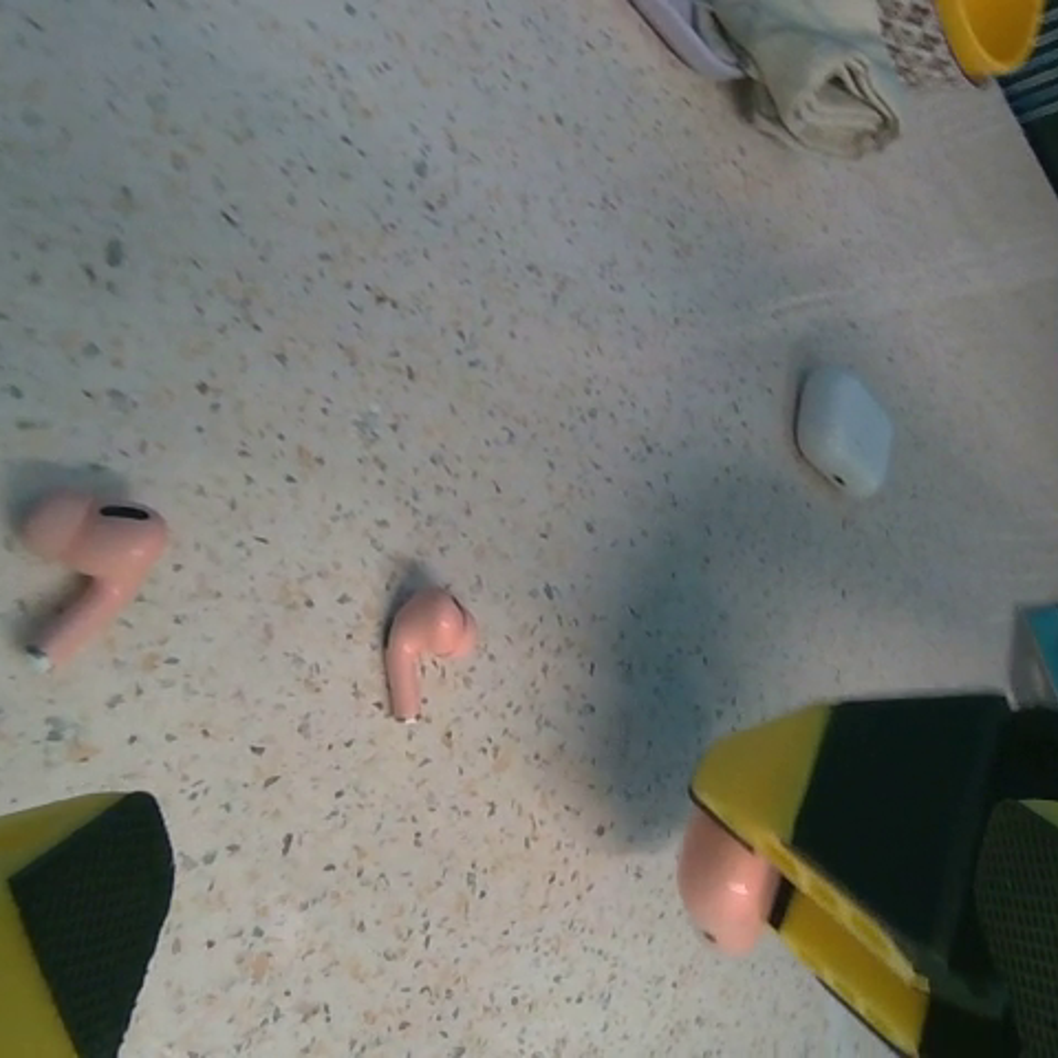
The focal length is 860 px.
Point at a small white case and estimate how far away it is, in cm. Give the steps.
Position in the image: (840, 428)
Edge pixels: (844, 366), (844, 492)
Apparent size = 492 - 366 = 126 px
Real size ≈ 5.3 cm
Distance = focal length · real size / apparent size = 860 · 5.3 / 126 = 36.2 cm
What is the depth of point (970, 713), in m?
0.187
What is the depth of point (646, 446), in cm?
28.3
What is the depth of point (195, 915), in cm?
16.7
